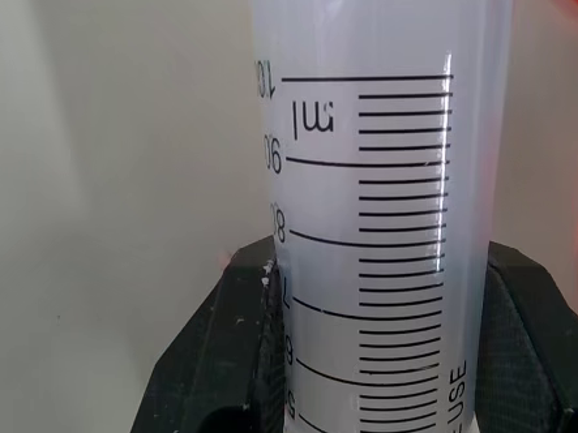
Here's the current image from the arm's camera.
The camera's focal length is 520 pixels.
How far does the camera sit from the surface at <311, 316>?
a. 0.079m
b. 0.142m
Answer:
a
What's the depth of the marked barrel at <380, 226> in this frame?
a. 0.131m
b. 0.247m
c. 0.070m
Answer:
c
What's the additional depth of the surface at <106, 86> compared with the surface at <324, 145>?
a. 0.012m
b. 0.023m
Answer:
b
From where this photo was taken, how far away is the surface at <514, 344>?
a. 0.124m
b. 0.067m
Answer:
b
